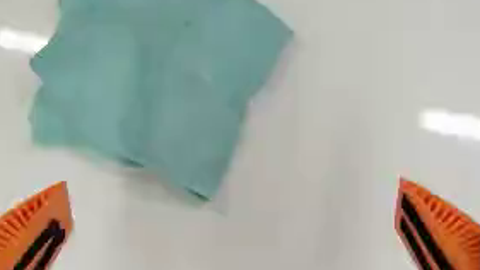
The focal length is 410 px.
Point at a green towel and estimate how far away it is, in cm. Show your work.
Position in the image: (158, 74)
Edge pixels: (56, 22), (247, 114)
Size in pixels = √((247 − 56)² + (114 − 22)²) = 212 px
True size ≈ 19.6 cm
Distance from the camera = focal length × true size ÷ size in pixels = 410 × 19.6 ÷ 212 = 37.9 cm
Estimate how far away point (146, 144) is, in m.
0.336
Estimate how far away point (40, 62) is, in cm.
36.3
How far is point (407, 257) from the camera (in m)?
0.333
